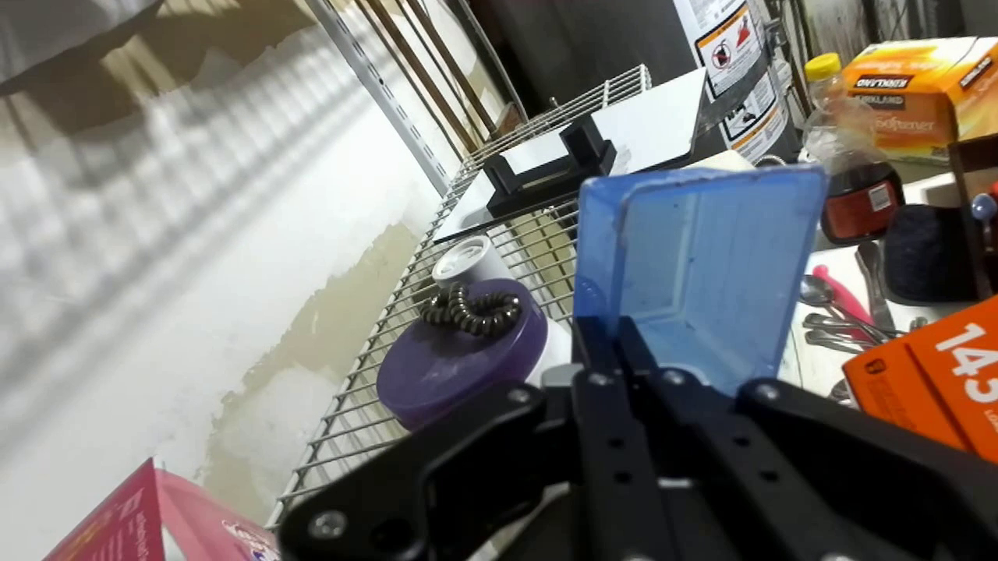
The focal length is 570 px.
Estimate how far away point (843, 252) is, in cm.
75.2
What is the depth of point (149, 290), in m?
0.419
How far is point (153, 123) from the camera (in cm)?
46.6
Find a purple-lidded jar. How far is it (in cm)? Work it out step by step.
Pixel: (445, 363)
Opposite edges: (384, 406), (538, 306)
Apparent size = sqrt((538 - 384)**2 + (406 - 306)**2) = 184 px
Actual size ~ 8.5 cm
Distance = focal length * actual size / apparent size = 570 * 8.5 / 184 = 26.3 cm
